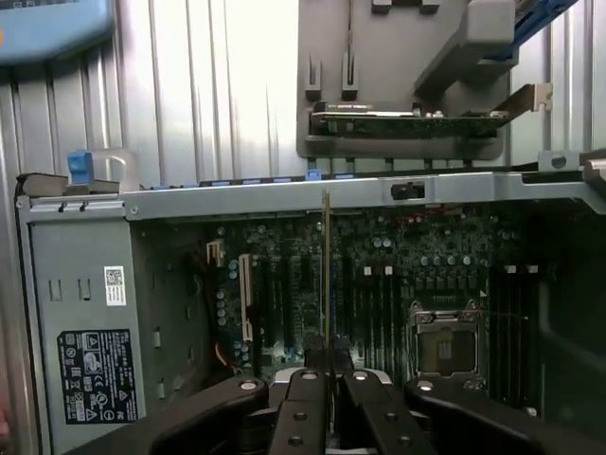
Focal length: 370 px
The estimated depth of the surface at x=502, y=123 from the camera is 31 centimeters.
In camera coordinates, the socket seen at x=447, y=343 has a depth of 37 centimeters.
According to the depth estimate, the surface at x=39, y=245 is 23 centimeters from the camera.
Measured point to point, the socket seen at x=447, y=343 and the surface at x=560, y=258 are 13 centimeters apart.
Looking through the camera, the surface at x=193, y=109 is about 39 centimeters away.
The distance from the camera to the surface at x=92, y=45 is 37 centimeters.
